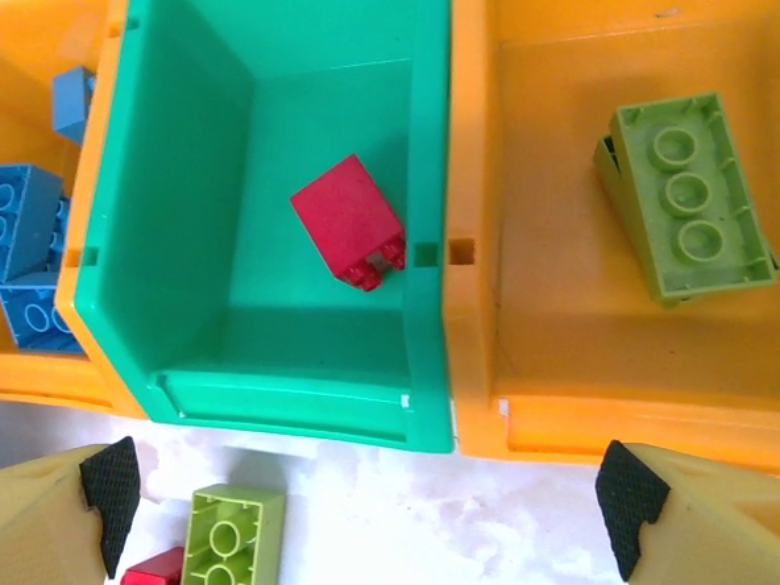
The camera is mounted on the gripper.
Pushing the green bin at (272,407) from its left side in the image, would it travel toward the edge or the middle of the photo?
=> the middle
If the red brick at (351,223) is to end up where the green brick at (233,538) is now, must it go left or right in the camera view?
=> left
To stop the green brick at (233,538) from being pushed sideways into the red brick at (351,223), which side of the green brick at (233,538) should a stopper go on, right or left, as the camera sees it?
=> right
